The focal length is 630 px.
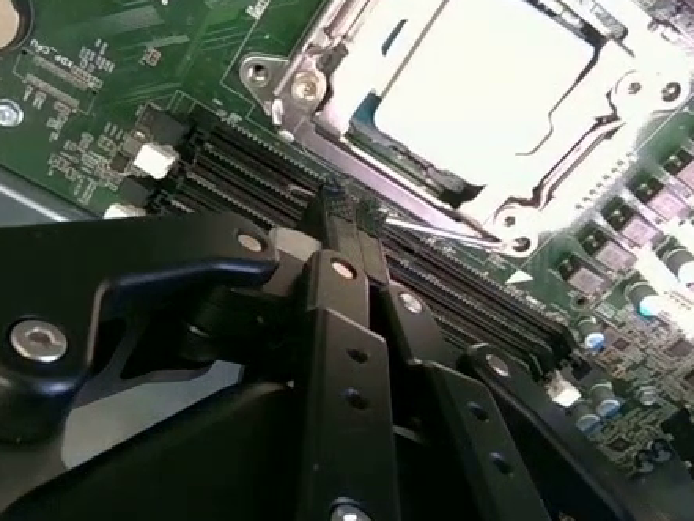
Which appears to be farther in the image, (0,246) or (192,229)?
(192,229)

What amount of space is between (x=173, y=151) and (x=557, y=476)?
0.372ft

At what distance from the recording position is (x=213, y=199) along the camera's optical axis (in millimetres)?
177

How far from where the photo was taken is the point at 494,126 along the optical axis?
16.7cm

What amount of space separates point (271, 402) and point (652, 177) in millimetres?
147

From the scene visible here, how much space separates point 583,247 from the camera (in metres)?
0.197

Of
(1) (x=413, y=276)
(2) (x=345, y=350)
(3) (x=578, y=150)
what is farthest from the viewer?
(1) (x=413, y=276)

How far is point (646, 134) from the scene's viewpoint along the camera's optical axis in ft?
0.588

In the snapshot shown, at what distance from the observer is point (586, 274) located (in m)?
0.194

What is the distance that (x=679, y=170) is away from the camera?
0.179 m

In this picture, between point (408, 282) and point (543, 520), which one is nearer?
point (543, 520)

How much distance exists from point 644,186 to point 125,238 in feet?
0.499

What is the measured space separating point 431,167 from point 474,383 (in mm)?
85

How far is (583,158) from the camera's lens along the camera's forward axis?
17.5 centimetres

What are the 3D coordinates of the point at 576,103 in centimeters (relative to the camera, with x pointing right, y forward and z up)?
(5.8, 16.6, 4.0)

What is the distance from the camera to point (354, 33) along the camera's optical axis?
15.3cm

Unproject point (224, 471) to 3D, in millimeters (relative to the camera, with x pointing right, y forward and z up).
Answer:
(-14, 70, -24)

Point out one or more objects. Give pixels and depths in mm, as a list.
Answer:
- shut cover (572, 155): 176 mm
- cpu (496, 68): 158 mm
